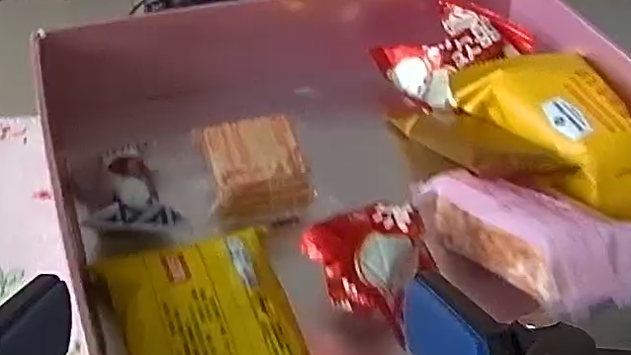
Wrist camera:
Question: An arm moving in from the image's left side grabs the first object it reaches horizontally. Which is it, the silver packet at pixel (131, 194) or the wafer?
Answer: The silver packet

Question: To move the view from the silver packet at pixel (131, 194) over to the wafer, should the camera pan left or right?
Answer: Right

